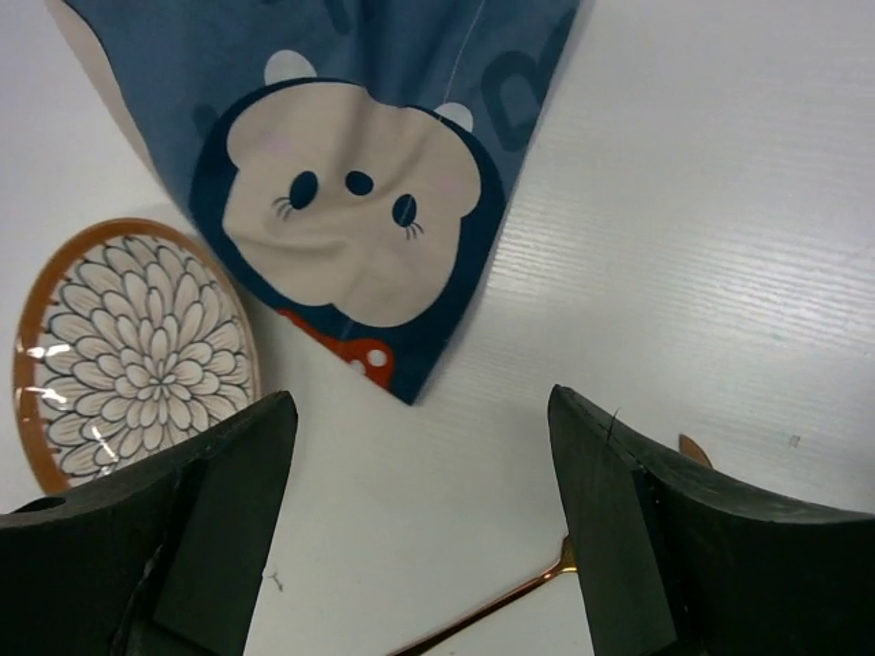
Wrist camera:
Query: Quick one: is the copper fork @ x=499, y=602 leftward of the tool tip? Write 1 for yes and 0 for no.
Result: 0
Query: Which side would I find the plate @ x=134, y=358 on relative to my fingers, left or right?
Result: Left
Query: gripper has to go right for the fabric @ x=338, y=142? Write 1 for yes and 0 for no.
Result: 0
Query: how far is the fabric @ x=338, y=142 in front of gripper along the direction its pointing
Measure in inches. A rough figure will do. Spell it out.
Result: Seven inches
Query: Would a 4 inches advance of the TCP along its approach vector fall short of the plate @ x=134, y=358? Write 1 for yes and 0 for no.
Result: 1
